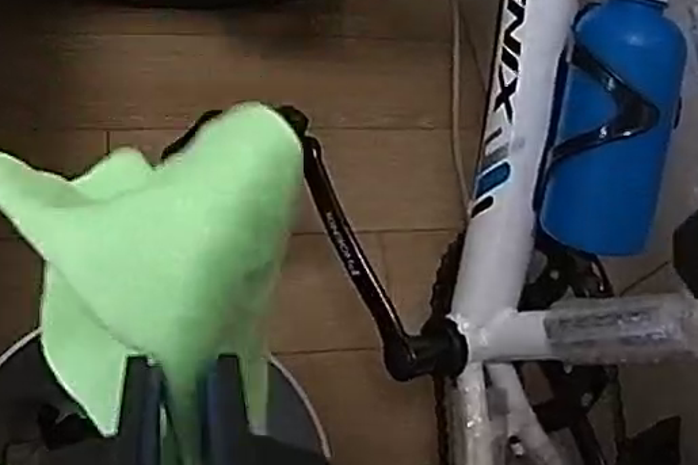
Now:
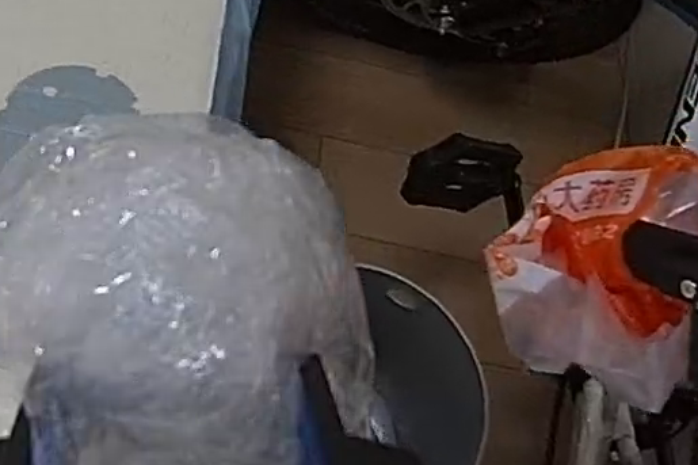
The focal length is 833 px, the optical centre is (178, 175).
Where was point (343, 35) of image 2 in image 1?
[114, 9]
